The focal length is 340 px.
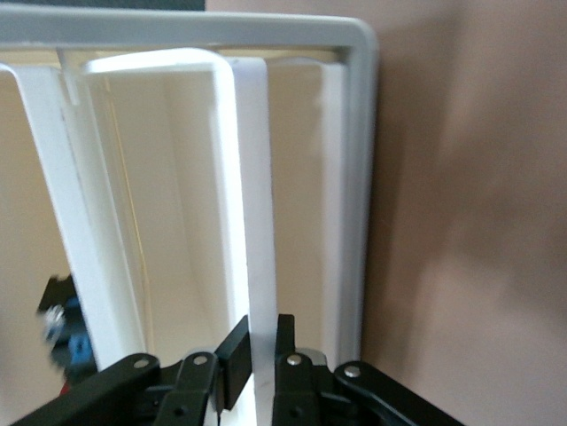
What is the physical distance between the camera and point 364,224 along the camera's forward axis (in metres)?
0.212

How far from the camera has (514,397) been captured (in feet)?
0.453

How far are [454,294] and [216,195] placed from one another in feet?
0.620

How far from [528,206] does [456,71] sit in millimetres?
63

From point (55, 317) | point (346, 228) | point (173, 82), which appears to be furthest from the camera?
point (173, 82)

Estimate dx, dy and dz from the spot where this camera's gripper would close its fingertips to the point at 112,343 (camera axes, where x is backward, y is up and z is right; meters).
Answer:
(-0.007, -0.002, -0.077)

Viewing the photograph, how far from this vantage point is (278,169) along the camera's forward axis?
0.826 ft

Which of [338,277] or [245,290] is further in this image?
[338,277]

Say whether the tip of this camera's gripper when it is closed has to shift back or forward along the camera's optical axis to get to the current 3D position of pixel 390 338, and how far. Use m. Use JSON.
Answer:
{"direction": "forward", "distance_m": 0.045}

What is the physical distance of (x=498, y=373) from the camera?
0.144 m

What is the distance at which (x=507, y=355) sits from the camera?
13.9 cm

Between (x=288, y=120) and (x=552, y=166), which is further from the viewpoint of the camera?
(x=288, y=120)

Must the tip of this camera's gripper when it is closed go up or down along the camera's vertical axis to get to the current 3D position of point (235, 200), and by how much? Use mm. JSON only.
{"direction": "up", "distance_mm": 69}

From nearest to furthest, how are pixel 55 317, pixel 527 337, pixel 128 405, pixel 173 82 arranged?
pixel 128 405 < pixel 527 337 < pixel 55 317 < pixel 173 82

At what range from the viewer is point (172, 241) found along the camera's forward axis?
0.452 metres

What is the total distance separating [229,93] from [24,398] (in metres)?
0.293

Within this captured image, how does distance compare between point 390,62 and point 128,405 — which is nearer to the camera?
point 128,405

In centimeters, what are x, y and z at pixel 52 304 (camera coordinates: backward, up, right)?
(-16.7, -4.3, -11.4)

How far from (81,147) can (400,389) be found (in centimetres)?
15.4

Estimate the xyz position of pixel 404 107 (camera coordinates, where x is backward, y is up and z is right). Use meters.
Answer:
(-0.174, 0.055, 0.060)

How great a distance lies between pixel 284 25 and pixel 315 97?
49mm

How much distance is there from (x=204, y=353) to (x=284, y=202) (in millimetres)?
153

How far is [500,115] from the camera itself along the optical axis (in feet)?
0.423

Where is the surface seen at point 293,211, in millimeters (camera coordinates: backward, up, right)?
(-253, 4, 5)

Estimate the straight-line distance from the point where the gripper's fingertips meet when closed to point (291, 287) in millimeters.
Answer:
108

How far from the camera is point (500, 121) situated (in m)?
0.129

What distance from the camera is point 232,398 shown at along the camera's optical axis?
0.120 meters
